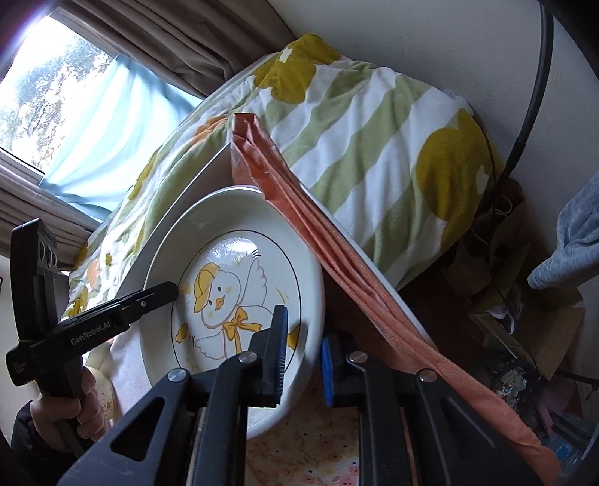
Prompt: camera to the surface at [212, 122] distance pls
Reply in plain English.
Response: The depth of the surface at [212, 122] is 66.1 centimetres.

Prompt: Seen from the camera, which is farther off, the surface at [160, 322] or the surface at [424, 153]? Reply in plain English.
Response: Of the surface at [160, 322] and the surface at [424, 153], the camera is farther from the surface at [424, 153].

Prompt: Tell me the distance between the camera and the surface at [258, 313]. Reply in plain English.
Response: Seen from the camera, the surface at [258, 313] lies at a depth of 14.5 centimetres.

